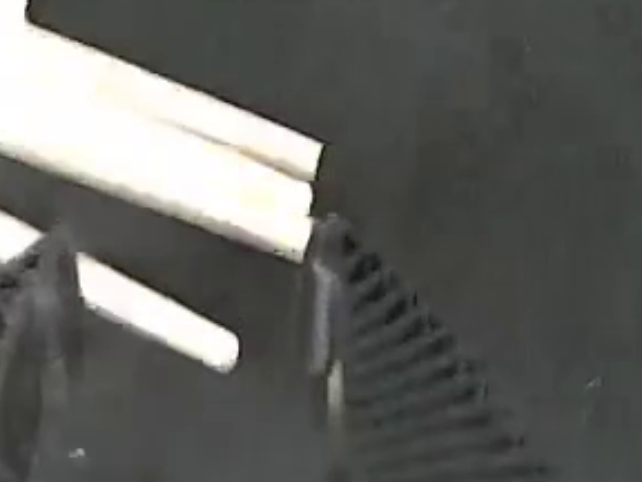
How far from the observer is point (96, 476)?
7.03 inches

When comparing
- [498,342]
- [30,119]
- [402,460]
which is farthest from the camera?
[498,342]

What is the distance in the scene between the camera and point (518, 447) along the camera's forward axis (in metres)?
0.100

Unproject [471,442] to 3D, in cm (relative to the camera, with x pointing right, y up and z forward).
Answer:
(1.3, -1.8, 10.0)

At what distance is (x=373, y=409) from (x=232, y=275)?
0.275 ft

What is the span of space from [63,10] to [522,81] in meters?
0.088

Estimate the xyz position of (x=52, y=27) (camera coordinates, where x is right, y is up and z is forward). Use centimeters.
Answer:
(-4.6, 3.6, 16.8)

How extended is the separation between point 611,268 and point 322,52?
0.071 m

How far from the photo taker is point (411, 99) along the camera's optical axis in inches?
7.54

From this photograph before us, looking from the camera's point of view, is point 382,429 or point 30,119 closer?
point 382,429

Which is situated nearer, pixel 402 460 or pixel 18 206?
pixel 402 460

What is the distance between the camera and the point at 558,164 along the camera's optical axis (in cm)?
20.3

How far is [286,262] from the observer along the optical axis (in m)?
0.187

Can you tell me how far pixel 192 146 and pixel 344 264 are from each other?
62 mm

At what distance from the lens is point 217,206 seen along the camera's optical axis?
0.589 feet

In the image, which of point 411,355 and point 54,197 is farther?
point 54,197

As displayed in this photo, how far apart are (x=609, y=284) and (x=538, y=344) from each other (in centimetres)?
1.9

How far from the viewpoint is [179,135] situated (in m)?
0.177

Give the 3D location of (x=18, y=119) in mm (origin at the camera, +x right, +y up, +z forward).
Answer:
(-51, 20, 167)

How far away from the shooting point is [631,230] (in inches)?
8.25

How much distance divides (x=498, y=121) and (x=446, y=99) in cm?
1.1

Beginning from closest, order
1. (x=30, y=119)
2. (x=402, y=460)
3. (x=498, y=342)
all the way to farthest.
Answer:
1. (x=402, y=460)
2. (x=30, y=119)
3. (x=498, y=342)

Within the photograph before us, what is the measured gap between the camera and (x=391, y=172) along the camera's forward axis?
19.2 cm
